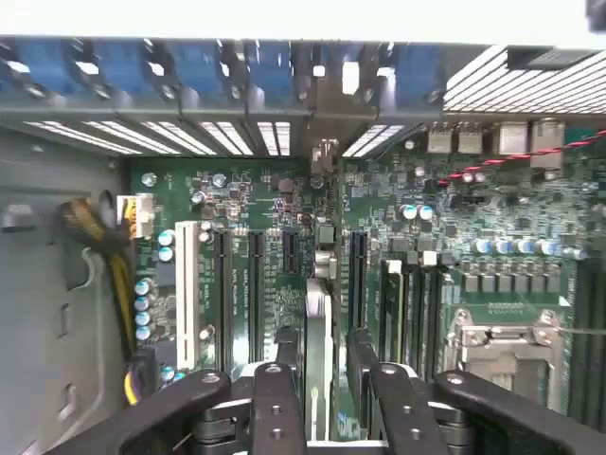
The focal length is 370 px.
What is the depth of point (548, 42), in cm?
7.6
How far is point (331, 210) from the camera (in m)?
0.224
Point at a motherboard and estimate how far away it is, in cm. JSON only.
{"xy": [451, 253], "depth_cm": 21.4}
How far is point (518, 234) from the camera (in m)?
0.231
